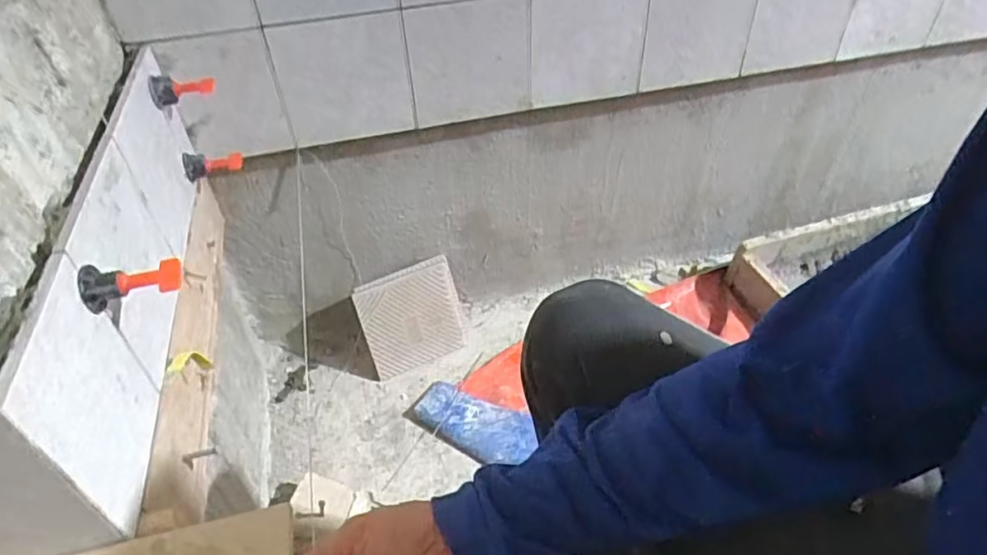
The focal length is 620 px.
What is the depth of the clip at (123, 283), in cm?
41.0
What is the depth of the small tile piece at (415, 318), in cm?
93.5
